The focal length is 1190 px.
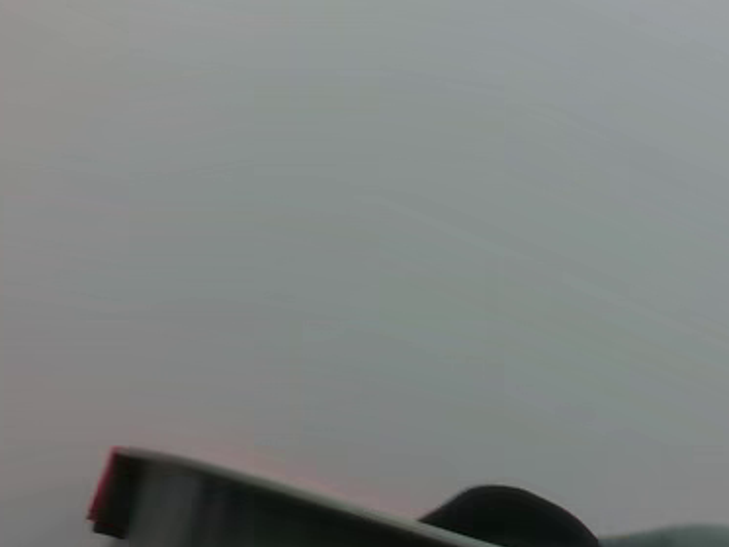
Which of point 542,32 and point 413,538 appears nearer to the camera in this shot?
point 413,538

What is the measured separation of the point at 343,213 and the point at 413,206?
0.031 metres

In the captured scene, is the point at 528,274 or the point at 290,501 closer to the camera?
the point at 290,501

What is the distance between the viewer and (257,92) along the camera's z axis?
1.589 ft

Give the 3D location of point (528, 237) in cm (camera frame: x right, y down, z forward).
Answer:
(7.0, -1.6, 51.0)

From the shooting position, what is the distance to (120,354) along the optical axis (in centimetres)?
46.0

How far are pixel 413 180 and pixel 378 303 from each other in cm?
5.4

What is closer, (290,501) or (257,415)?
(290,501)

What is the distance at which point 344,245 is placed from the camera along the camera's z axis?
48.8 centimetres

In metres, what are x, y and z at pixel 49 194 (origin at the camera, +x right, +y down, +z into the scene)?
(-0.121, -0.030, 0.459)

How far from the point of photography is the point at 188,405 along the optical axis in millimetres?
465

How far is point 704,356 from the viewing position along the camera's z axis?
527 millimetres

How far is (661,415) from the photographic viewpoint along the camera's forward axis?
0.519 meters

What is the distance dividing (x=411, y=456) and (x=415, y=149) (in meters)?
0.128

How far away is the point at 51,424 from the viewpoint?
17.76 inches

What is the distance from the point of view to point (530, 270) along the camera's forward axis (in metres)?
0.509

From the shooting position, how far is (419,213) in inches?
19.60

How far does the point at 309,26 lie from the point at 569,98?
118 mm

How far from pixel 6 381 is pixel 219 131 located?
12.8 centimetres

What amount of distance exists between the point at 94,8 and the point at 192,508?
0.922ft

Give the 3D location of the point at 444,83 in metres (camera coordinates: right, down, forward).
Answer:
(0.034, -0.081, 0.506)
